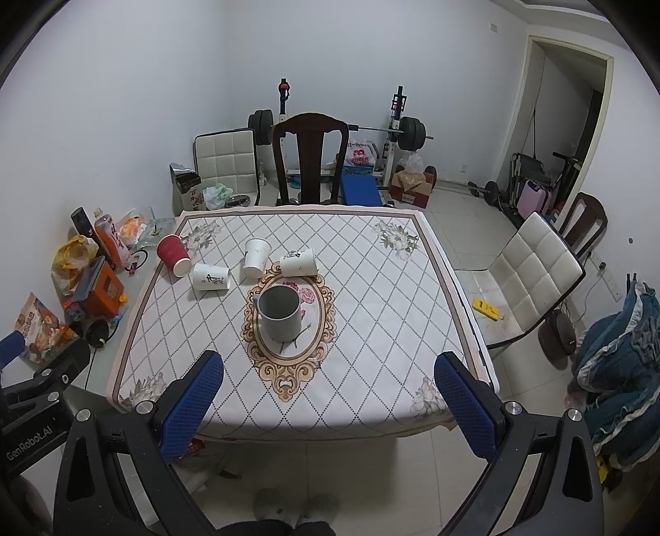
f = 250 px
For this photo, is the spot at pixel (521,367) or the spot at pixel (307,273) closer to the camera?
the spot at pixel (307,273)
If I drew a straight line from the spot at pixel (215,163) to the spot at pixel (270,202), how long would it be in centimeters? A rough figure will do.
approximately 85 cm
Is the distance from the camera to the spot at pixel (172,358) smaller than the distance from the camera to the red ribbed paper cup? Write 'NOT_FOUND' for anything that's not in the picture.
yes
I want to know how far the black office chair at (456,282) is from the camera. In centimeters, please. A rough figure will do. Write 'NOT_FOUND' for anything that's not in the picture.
NOT_FOUND
